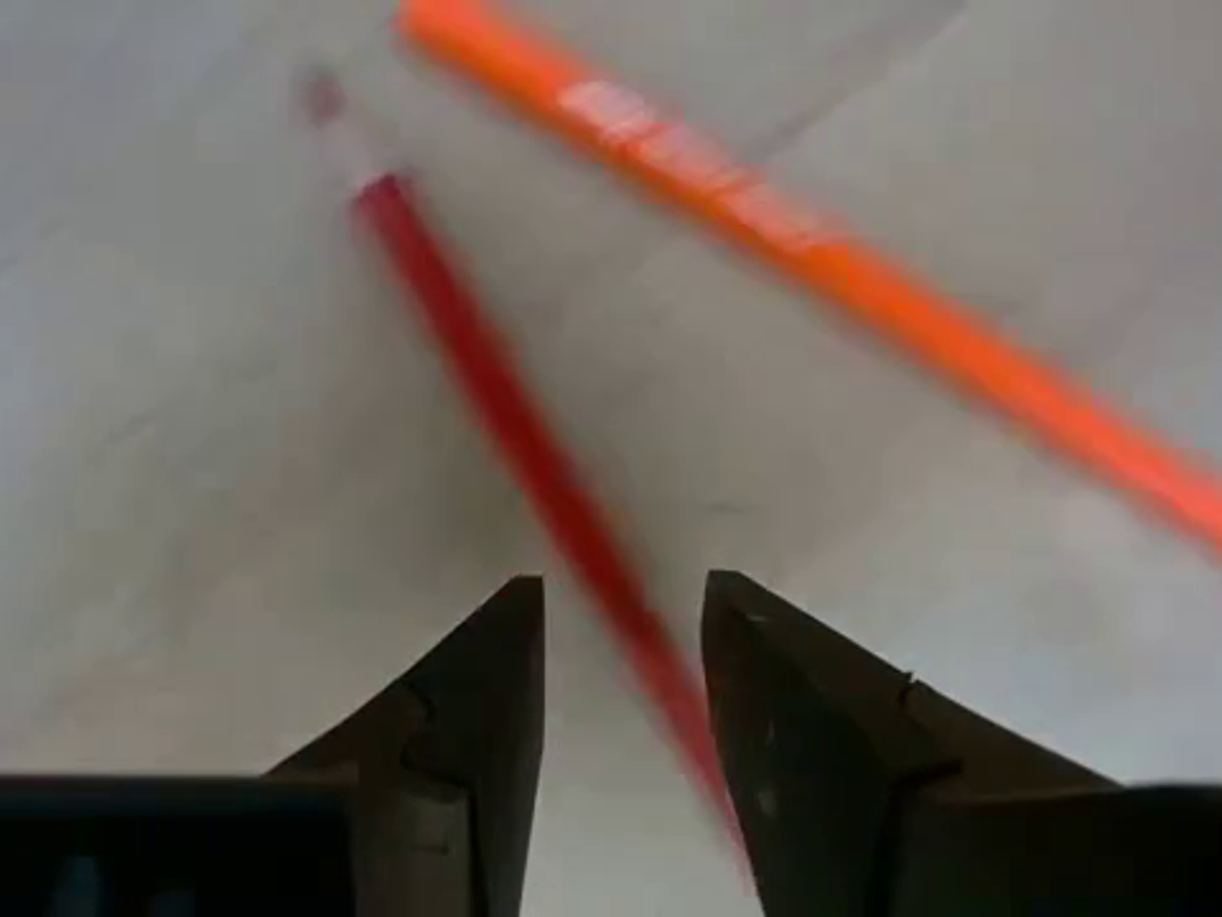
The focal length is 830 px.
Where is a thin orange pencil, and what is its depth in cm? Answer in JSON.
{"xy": [859, 281], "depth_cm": 11.6}
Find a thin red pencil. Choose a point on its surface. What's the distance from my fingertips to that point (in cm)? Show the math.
Where the fingertips would meet: at (605, 611), depth ≈ 11.0 cm
Thin red pencil: at (520, 457), depth ≈ 11.5 cm
Forward = object depth − fingertip depth = 11.5 − 11.0 = 0.5 cm
Right of the fingertips ≈ -1.1 cm
Down from the fingertips ≈ -2.0 cm
Straight-line distance = √(forward² + right² + down²) = √(0.5² + (-1.1)² + (-2.0)²) = 2.3 cm
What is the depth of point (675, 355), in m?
0.115
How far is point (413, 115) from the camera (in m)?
0.104
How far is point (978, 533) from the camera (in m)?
0.128
